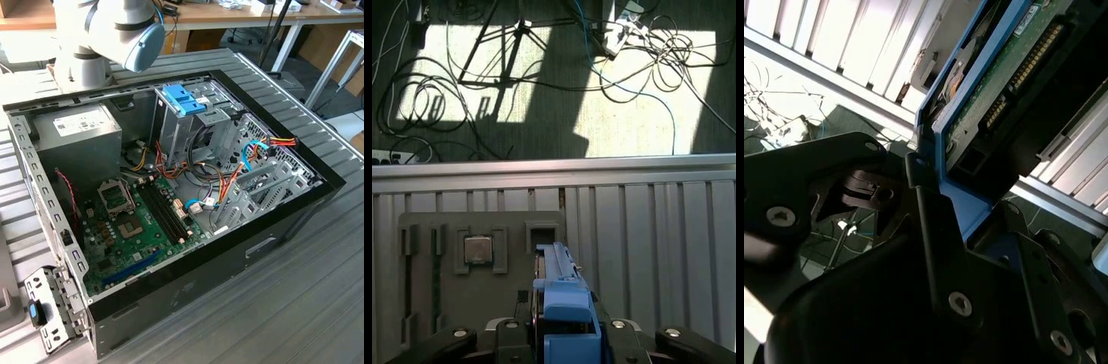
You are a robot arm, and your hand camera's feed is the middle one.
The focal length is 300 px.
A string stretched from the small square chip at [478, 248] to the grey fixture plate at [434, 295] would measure 79 mm.
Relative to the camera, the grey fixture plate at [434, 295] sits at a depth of 364 mm.
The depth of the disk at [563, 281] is 131 mm.
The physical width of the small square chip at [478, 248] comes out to 33 mm.
